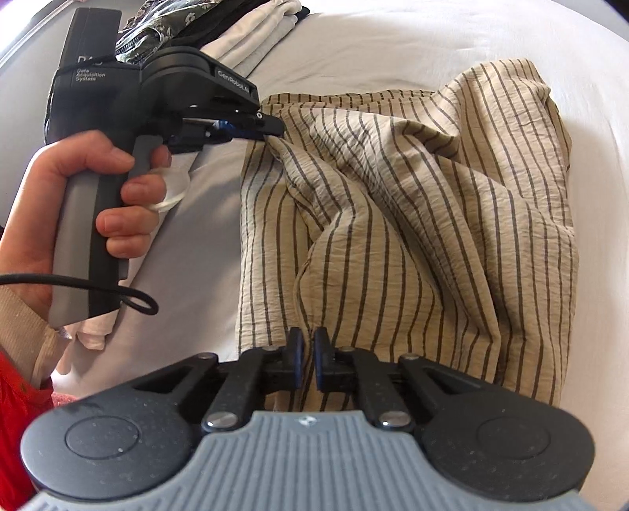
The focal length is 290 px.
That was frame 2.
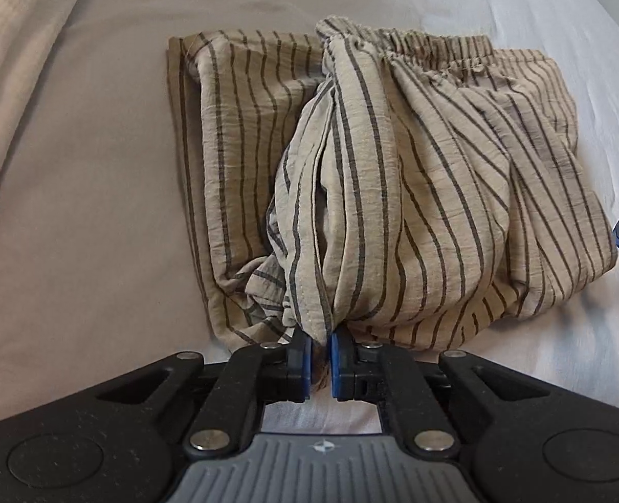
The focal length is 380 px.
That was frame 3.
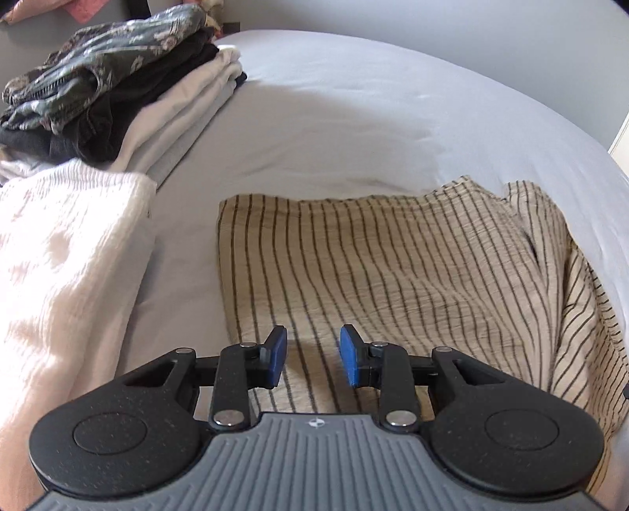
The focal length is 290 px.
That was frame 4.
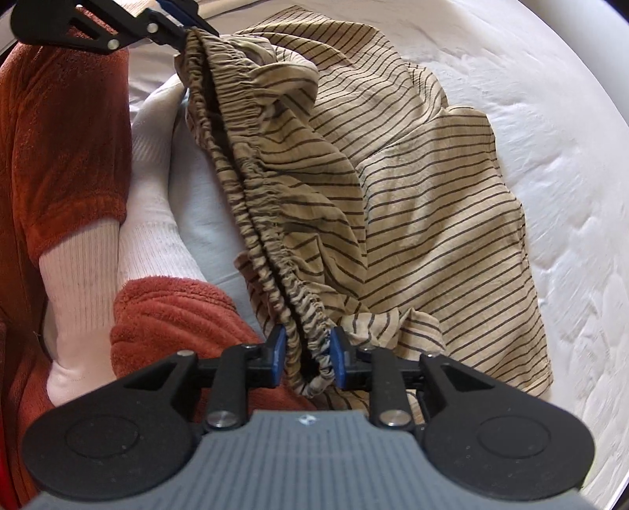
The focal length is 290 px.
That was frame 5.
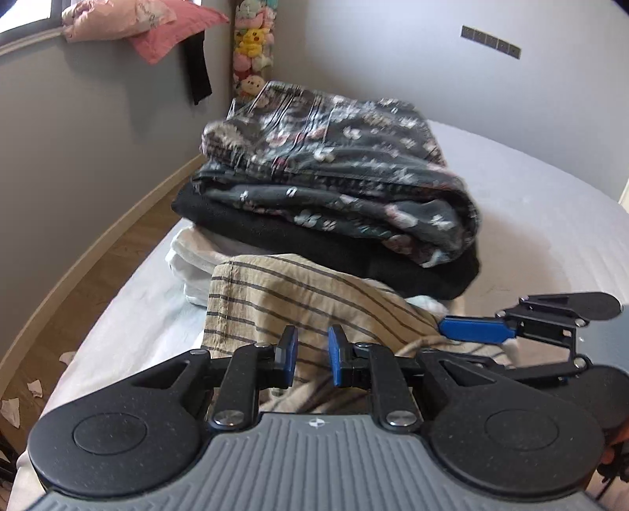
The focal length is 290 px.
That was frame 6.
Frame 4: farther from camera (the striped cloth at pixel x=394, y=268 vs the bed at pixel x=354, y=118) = The bed.
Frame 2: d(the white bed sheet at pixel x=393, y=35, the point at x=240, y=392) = 55.8 centimeters.
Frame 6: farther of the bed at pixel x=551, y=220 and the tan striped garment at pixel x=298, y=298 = The bed.
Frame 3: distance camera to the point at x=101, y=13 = 17.9 centimeters.
